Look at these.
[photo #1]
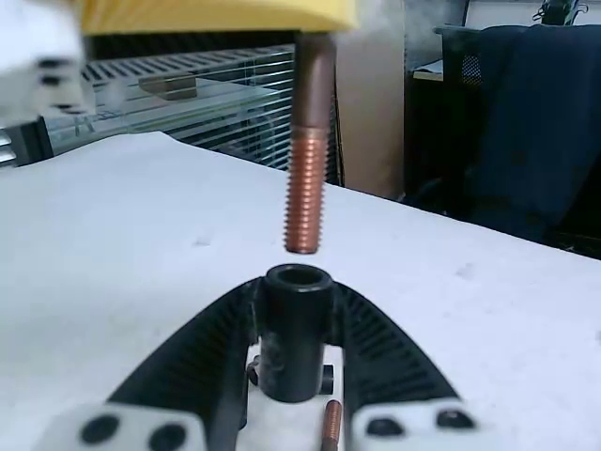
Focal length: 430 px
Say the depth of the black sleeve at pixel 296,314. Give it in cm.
12.0
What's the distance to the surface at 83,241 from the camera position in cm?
37.5
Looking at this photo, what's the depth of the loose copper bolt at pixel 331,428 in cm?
21.7
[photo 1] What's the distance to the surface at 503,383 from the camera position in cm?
24.6
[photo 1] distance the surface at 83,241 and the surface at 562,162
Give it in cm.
41.2
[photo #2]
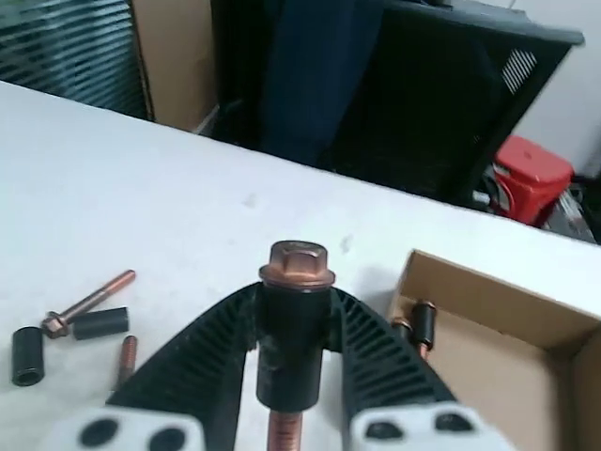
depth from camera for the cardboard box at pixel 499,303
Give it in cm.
32.2
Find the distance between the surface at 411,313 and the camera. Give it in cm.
33.8
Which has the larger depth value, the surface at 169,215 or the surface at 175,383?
surface at 169,215
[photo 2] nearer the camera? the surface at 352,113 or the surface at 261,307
surface at 261,307
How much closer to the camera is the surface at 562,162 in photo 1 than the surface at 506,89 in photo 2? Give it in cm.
14.1
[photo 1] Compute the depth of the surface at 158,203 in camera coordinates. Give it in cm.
43.1
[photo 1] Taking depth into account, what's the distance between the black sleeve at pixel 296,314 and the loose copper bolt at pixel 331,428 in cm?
12.7
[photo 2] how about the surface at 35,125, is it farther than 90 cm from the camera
nope
